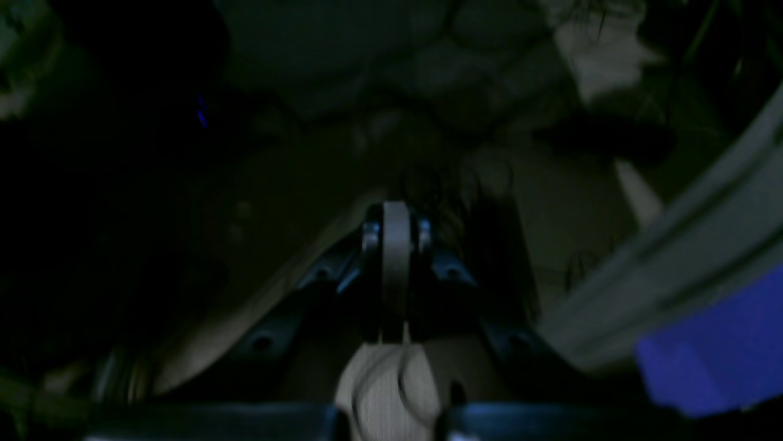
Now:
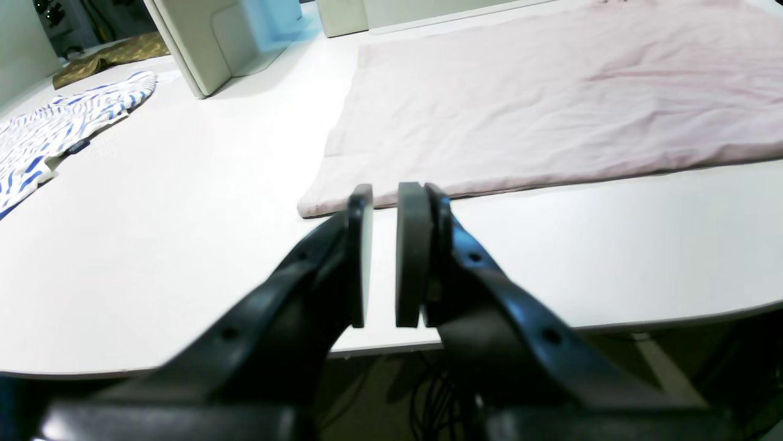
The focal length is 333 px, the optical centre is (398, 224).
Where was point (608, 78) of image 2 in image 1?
out of view
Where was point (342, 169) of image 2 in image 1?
out of view
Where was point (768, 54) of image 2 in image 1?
out of view
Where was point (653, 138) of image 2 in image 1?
out of view
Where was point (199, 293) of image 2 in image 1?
out of view
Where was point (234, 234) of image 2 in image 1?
out of view
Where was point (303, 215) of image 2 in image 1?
out of view
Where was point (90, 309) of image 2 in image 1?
out of view
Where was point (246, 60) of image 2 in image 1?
out of view
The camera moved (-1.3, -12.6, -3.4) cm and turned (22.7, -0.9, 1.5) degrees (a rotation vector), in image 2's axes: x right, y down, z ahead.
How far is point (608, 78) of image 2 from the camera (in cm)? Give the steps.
In image 1: out of view, so can't triangulate
Depth by eye ≈ 34.7 cm
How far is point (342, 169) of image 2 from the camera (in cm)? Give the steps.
In image 1: out of view, so can't triangulate
Depth by eye ≈ 32.0 cm
